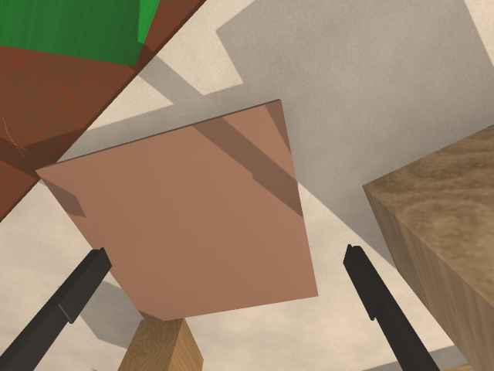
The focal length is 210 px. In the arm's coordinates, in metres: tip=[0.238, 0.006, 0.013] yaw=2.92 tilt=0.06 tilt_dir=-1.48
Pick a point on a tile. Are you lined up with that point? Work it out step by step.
Tile: at (195, 215)
Where the gripper would land: (229, 232)
Offset right in the image ≈ -0.016 m
Offset up in the image ≈ 0.011 m
Image right, in the arm's axes = (cos(yaw), sin(yaw)) = (cos(2.92), sin(2.92)) = (-0.976, 0.220)
Image up, in the arm's axes = (-sin(yaw), cos(yaw)) = (-0.220, -0.976)
Move = offset right × image right + offset up × image up = -0.016 × (-0.976, 0.220) + 0.011 × (-0.220, -0.976) = (0.013, -0.014) m
Goal = tip + move = (0.238, 0.006) + (0.013, -0.014) = (0.251, -0.008) m
Length of the move = √(0.013² + (-0.014)²) = 0.019 m
Lined up (within 0.02 m)? 0.019 < 0.02, so yes
